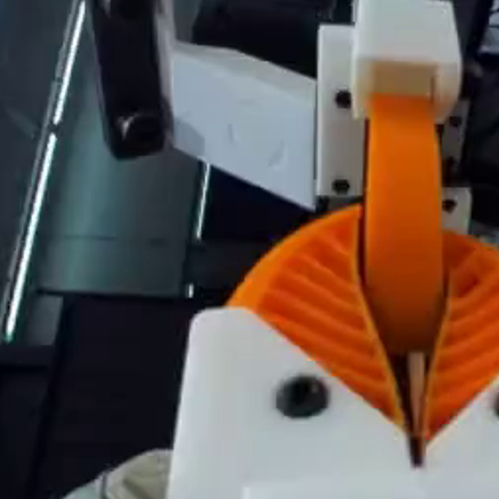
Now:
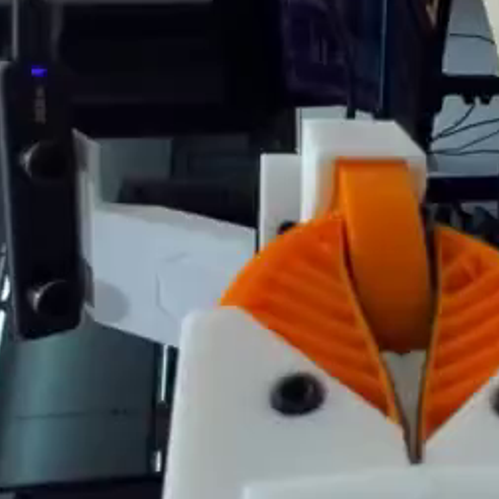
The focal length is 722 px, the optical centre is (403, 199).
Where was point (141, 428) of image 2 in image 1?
[176, 259]
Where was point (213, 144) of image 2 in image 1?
out of view
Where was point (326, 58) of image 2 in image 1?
out of view
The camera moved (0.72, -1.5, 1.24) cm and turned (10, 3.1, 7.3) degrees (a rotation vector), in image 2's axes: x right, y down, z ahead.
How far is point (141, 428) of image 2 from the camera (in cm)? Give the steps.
Match in image 1: (176, 259)
Lens distortion: small
Without the rotation = (176, 259) rotated by (-10, -3.1, -7.3) degrees = (142, 424)
Disparity in y = 424 − 428 = -4 px, too small to triangulate
Estimated depth ≈ 313.6 cm
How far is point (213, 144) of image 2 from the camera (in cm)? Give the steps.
Match in image 1: out of view, so can't triangulate
Estimated depth ≈ 336.0 cm
